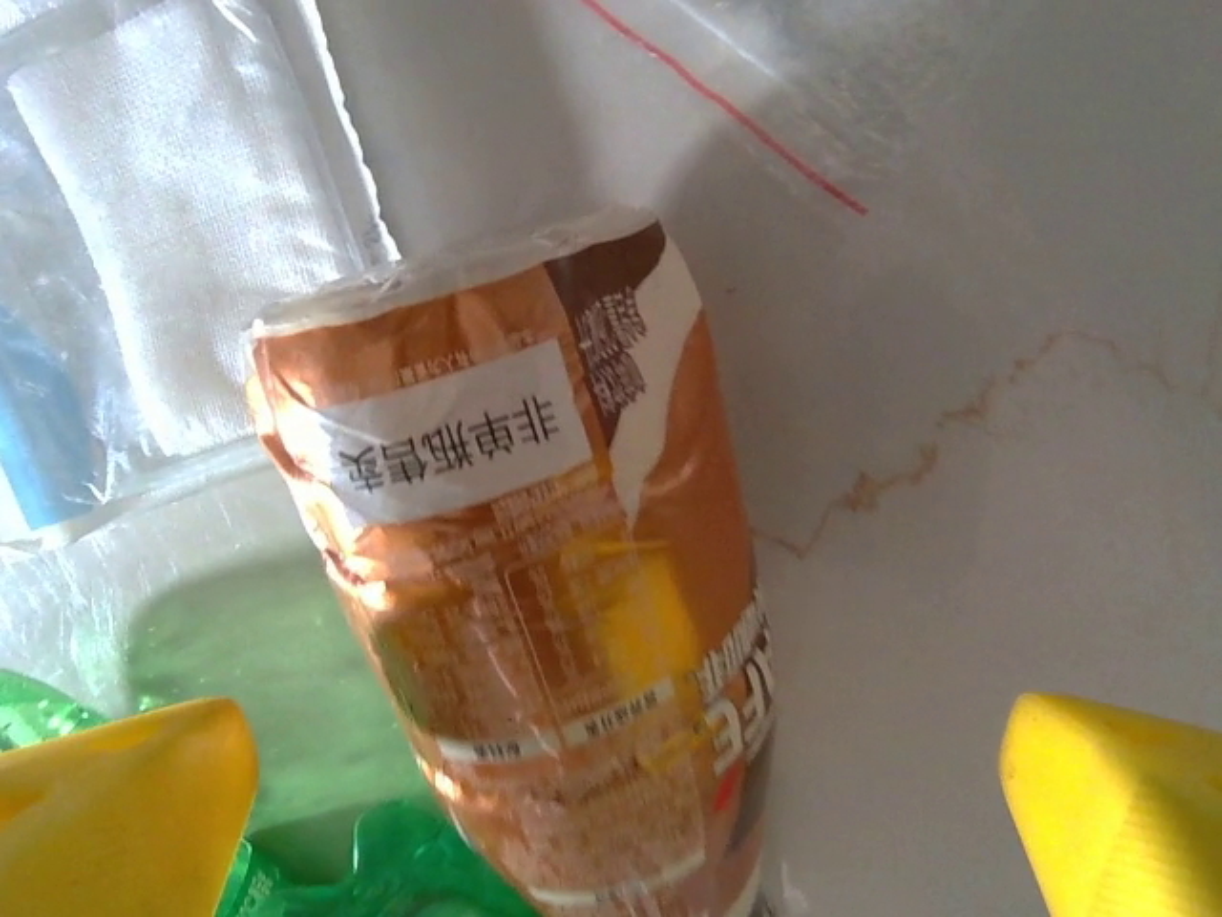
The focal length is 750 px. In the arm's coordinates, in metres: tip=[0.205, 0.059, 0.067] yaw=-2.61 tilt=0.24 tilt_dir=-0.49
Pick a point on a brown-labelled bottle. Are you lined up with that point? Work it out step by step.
Brown-labelled bottle: pixel (554, 629)
Spot straight below the gripper: (624, 736)
Error right in the picture ≈ -0.006 m
Error up in the picture ≈ 0.017 m
Picture right, in the arm's axes = (cos(yaw), sin(yaw)) = (cos(-2.61), sin(-2.61)) = (-0.862, -0.507)
Picture up, in the arm's axes = (-sin(yaw), cos(yaw)) = (0.507, -0.862)
Move = error right × picture right + error up × picture up = -0.006 × (-0.862, -0.507) + 0.017 × (0.507, -0.862) = (0.014, -0.012) m
Goal = tip + move = (0.205, 0.059) + (0.014, -0.012) = (0.219, 0.047) m
Distance to move = √(0.014² + (-0.012)²) = 0.018 m
Lined up (within 0.02 m)? 0.018 < 0.02, so yes
